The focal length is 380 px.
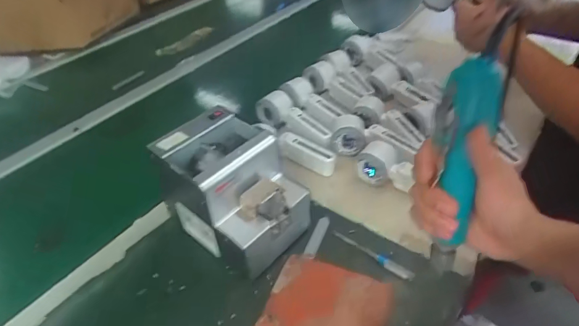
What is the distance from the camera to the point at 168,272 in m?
0.52

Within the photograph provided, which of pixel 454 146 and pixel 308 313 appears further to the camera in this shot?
pixel 308 313

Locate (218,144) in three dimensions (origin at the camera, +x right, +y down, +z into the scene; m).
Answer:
(-0.103, -0.026, 0.547)

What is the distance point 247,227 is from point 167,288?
14.1 centimetres

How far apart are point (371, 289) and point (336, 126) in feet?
1.06

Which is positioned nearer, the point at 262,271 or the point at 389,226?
the point at 262,271

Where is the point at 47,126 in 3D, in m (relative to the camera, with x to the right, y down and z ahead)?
(-0.667, -0.100, 1.047)

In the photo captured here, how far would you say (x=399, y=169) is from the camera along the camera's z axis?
1.974ft

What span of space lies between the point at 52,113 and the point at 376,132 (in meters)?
0.88

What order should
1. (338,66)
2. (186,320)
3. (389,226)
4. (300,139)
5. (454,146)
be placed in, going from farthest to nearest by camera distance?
(338,66) → (300,139) → (389,226) → (186,320) → (454,146)

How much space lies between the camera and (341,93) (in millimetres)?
825

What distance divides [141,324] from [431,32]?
94.6 centimetres

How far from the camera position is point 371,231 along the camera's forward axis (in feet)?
1.84

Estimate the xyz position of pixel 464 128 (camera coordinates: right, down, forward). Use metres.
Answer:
(0.141, -0.028, 0.305)

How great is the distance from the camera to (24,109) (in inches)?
39.16

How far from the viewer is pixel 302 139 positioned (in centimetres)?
65.9

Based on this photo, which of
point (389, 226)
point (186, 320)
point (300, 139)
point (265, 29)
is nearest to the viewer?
point (186, 320)

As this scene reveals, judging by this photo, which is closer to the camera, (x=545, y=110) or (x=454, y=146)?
(x=454, y=146)

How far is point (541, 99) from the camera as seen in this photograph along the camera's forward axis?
2.230ft

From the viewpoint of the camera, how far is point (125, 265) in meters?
0.52

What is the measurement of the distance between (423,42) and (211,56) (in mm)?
602

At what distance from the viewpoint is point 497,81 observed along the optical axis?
0.30 meters

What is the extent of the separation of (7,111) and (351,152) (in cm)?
89.4
